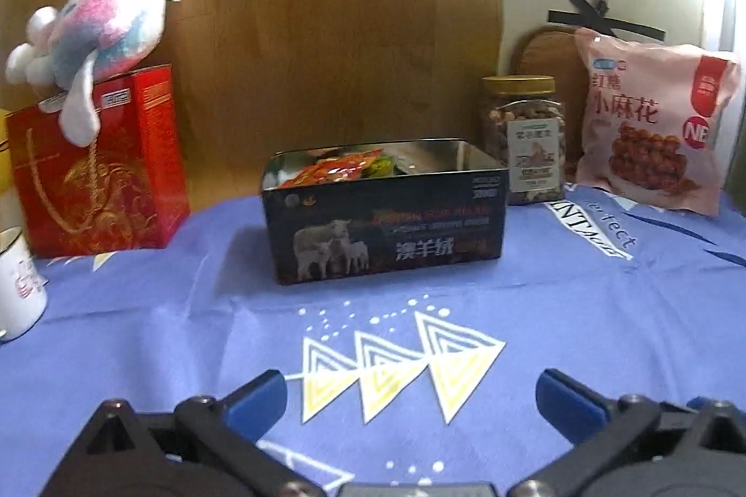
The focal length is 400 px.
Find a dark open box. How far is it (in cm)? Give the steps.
Pixel: (385, 228)
Edges: (265, 221), (508, 191)
Apparent size = √((508 - 265)² + (221 - 191)²) = 245 px
True size ≈ 20.0 cm
Depth = focal length · true size / apparent size = 400 · 20.0 / 245 = 32.7 cm
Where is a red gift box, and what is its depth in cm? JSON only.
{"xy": [96, 170], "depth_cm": 30.8}
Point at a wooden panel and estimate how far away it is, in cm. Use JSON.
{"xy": [325, 20], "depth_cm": 38.8}
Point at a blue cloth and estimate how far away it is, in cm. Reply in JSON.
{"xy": [567, 313], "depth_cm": 29.1}
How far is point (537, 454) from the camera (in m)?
0.198
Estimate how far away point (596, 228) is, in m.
0.408
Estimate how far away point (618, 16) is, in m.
0.444
